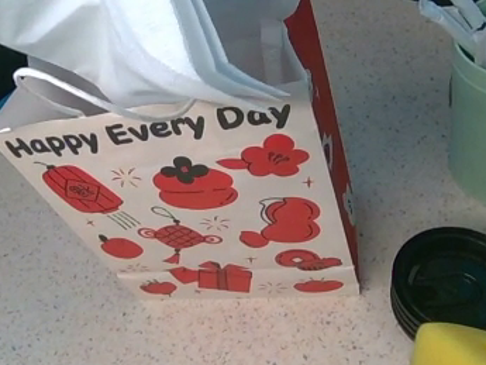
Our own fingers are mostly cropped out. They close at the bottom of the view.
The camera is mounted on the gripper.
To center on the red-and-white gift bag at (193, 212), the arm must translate right.
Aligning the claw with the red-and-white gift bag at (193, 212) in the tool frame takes 1.6 cm to the right and 14.5 cm down.
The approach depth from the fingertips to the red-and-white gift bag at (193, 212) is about 26.6 cm.
